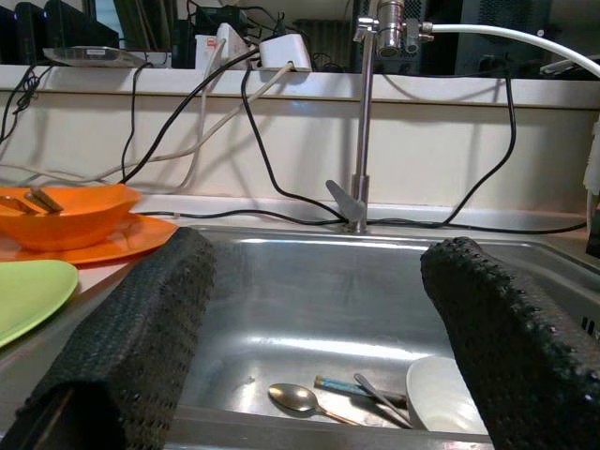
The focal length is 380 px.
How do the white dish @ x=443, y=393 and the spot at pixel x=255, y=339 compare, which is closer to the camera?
the white dish @ x=443, y=393
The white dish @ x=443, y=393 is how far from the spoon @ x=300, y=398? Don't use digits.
one hundred seventy-four millimetres
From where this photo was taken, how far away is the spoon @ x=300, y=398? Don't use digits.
four hundred seventy-eight millimetres
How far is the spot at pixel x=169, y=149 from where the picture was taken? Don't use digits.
six hundred seventeen millimetres
